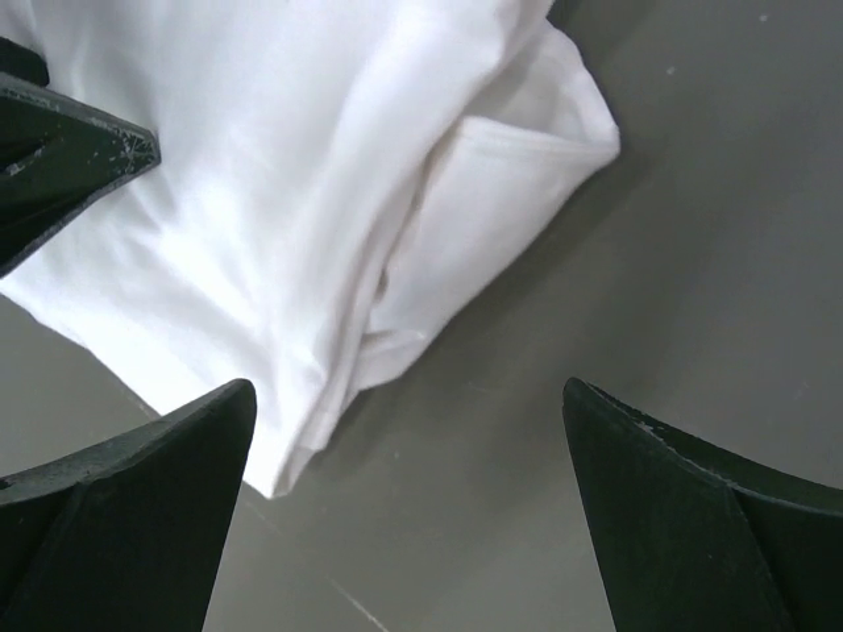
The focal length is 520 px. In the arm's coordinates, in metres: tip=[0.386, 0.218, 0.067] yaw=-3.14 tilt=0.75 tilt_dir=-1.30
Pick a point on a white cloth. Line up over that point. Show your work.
White cloth: pixel (366, 154)
Where the gripper would land: (440, 354)
Error right in the image ~ -0.017 m
Error up in the image ~ 0.068 m
Image right, in the arm's axes = (cos(yaw), sin(yaw)) = (cos(-3.14), sin(-3.14)) = (-1.000, -0.002)
Image up, in the arm's axes = (-sin(yaw), cos(yaw)) = (0.002, -1.000)
Move = error right * image right + error up * image up = -0.017 * (-1.000, -0.002) + 0.068 * (0.002, -1.000) = (0.017, -0.068) m
Target = tip + move = (0.386, 0.218) + (0.017, -0.068) = (0.403, 0.150) m
Length of the move = sqrt(0.017**2 + (-0.068)**2) = 0.070 m
Lined up before the move (within 0.02 m)? 0.070 >= 0.02, so no
